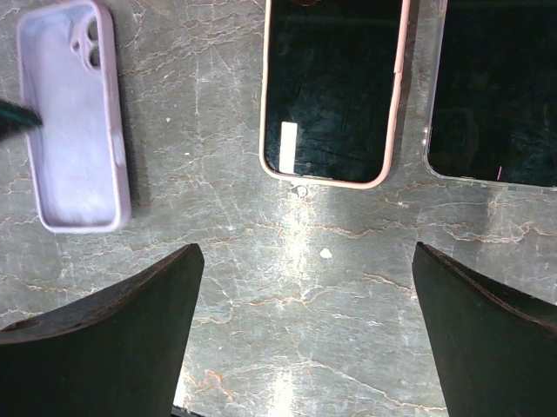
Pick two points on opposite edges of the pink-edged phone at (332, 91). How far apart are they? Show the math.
Physical size ≈ 7.6 cm
Edge pixels: (262, 87), (399, 95)
Apparent size = sqrt((399 - 262)^2 + (95 - 87)^2) = 137 px
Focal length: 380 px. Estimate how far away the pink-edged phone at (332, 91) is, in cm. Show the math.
Distance = focal length * physical size / apparent size = 380 * 7.6 / 137 = 21.1 cm
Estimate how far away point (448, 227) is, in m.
0.21
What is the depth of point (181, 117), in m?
0.24
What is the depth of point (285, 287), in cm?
24.4
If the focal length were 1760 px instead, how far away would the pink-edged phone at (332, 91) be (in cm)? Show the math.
Distance = focal length * physical size / apparent size = 1760 * 7.6 / 137 = 97.6 cm
